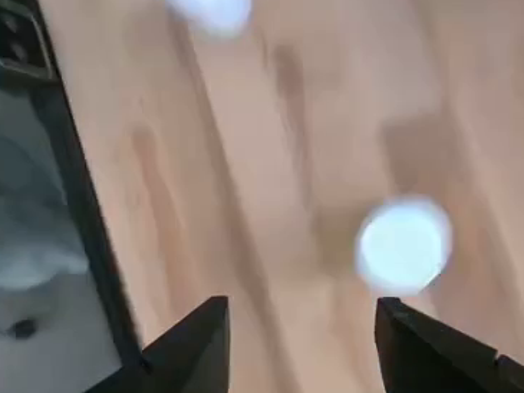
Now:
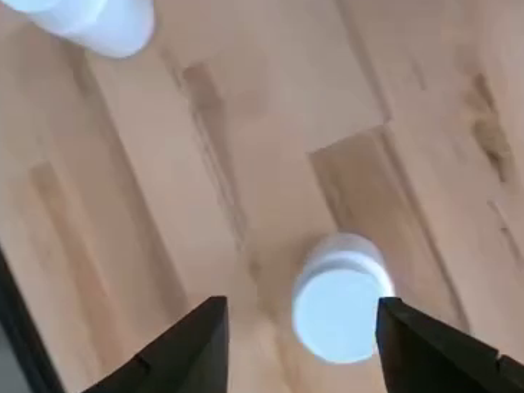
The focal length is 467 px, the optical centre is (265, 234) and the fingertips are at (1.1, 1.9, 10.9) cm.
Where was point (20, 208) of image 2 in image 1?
[118, 162]
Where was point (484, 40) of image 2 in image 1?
out of view
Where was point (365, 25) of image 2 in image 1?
[437, 16]
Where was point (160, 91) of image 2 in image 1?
[249, 64]
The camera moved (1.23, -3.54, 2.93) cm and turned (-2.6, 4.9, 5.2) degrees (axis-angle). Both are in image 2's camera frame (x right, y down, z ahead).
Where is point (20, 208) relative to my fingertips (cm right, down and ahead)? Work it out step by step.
In image 1: (118, 162)
Lens distortion: small
Without the rotation = (118, 162) rotated by (2.6, -4.9, -5.2) degrees = (64, 154)
Disparity in y = 154 - 208 = -54 px
Pixels from centre = 154 - 234 = -80 px
Depth = (focal length · move down - pixels from centre · move ahead) / disparity = (467 · (-3.54) - (-80) · 2.93) / (-54) = (-1653.18 - (-234.4)) / (-54) = -1418.78 / (-54) = 26.3 cm
Right of the camera = (x - centre x) · depth / focal length = (20 - 265) · 26.3 / 467 = -13.8 cm
Down from the camera = (y - centre y) · depth / focal length = (208 - 234) · 26.3 / 467 = -1.5 cm
From the fingertips = (right, down, depth) - fingertips = (-13.8, -1.5, 26.3) - (1.1, 1.9, 10.9) = (-14.9, -3.4, 15.4) cm
Is that point where the fingertips would close? no
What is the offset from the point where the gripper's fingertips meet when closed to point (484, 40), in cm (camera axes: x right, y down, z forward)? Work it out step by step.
In image 1: out of view, so can't triangulate
Estimated depth ≈ 20.6 cm
Right of the camera ≈ 9.8 cm
Down from the camera ≈ -8.7 cm
From the fingertips = (right, down, depth) - fingertips = (9.8, -8.7, 20.6) - (1.1, 1.9, 10.9) = (8.7, -10.6, 9.7) cm
Is that point where the fingertips would close? no
